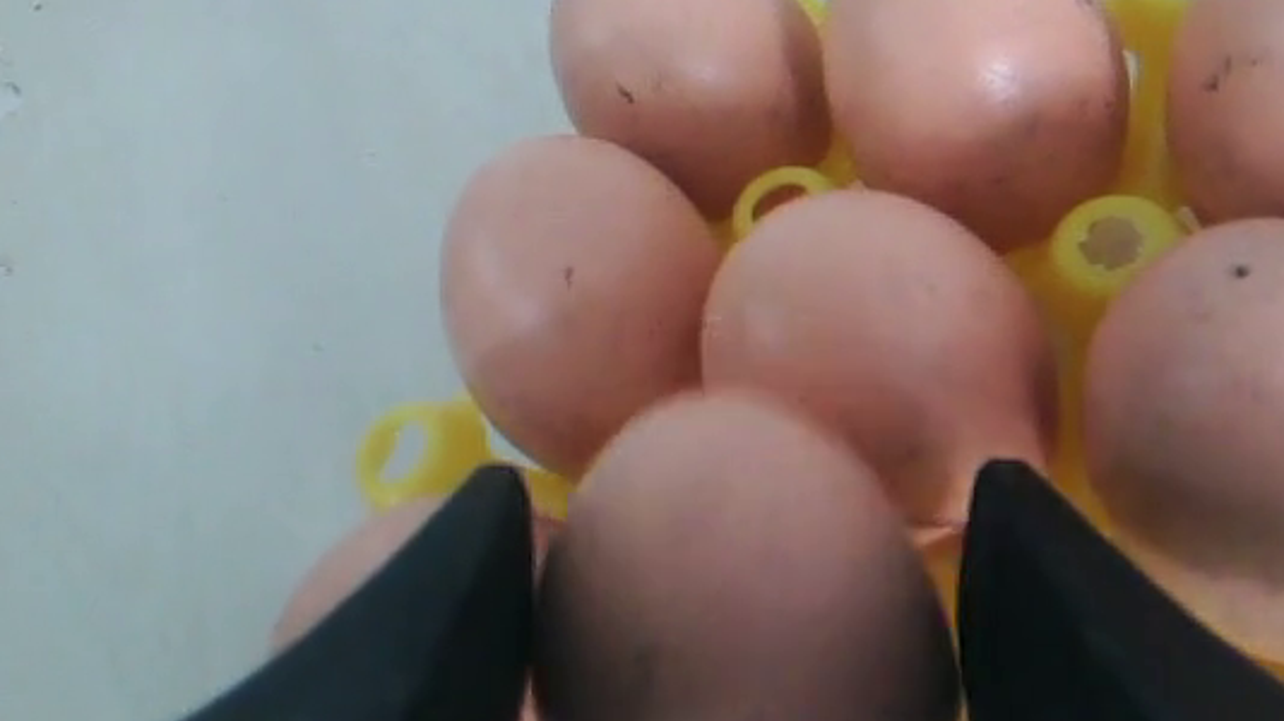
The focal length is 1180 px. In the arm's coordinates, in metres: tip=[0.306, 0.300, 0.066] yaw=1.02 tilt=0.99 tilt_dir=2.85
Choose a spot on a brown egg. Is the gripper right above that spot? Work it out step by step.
Brown egg: at (749, 630)
Going straight down, the gripper lands at: (750, 547)
Offset right in the image ≈ 0.005 m
Offset up in the image ≈ -0.012 m
Image right, in the arm's axes = (cos(yaw), sin(yaw)) = (cos(1.02), sin(1.02)) = (0.523, 0.852)
Image up, in the arm's axes = (-sin(yaw), cos(yaw)) = (-0.852, 0.523)
Move = offset right · image right + offset up · image up = 0.005 · (0.523, 0.852) + (-0.012) · (-0.852, 0.523) = (0.013, -0.002) m
Target = tip + move = (0.306, 0.300) + (0.013, -0.002) = (0.319, 0.298) m
Length of the move = √(0.013² + (-0.002)²) = 0.013 m
Lined up (within 0.02 m)? 0.013 < 0.02, so yes
